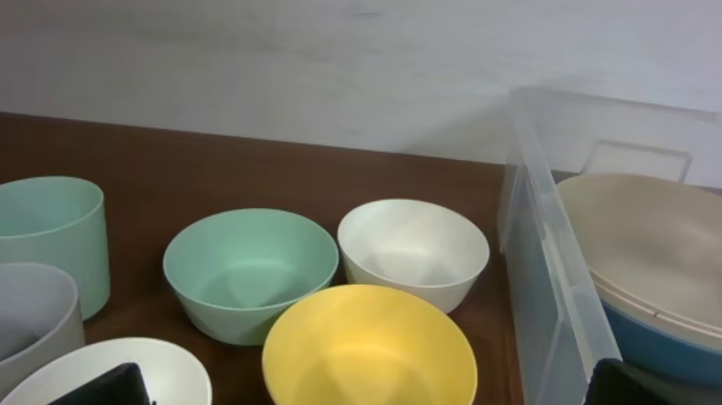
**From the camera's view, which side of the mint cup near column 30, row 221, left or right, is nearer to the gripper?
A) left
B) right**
B)

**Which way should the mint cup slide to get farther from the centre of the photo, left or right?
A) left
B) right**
A)

